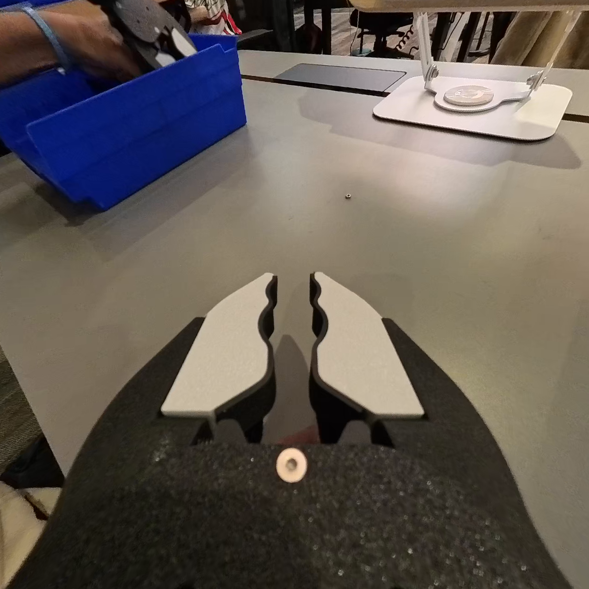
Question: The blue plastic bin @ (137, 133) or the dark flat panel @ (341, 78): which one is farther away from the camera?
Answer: dark flat panel

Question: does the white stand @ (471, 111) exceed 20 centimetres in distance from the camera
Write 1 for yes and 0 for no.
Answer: 1

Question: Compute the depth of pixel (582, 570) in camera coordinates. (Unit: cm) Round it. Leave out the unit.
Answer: 11

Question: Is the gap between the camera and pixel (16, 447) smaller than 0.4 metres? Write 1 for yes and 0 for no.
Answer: 0

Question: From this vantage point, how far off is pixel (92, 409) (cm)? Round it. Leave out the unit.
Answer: 17

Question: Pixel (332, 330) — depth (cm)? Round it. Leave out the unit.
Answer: 9

